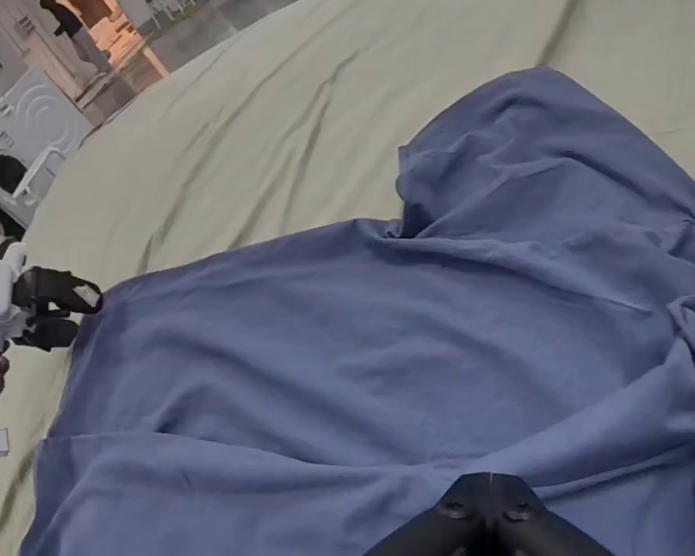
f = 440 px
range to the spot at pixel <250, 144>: 20.6 in.
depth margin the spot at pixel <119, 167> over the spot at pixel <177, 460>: 19.4 in.
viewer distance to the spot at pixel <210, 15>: 168.5 in.
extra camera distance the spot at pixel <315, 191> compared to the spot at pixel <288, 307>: 2.9 in.
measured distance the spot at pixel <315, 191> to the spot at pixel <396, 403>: 8.8 in.
